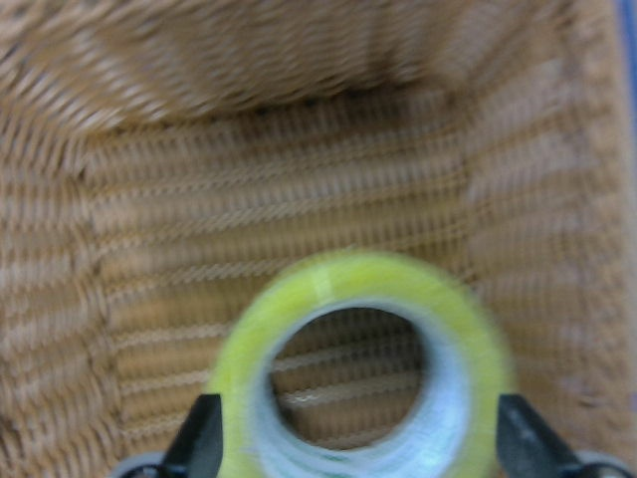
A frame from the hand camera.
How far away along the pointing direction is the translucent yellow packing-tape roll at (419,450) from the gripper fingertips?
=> About 4.3 centimeters
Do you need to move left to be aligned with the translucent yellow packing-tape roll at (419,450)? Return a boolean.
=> False
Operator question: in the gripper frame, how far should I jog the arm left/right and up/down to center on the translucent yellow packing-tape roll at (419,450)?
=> Right 3.1 centimeters / down 4.2 centimeters
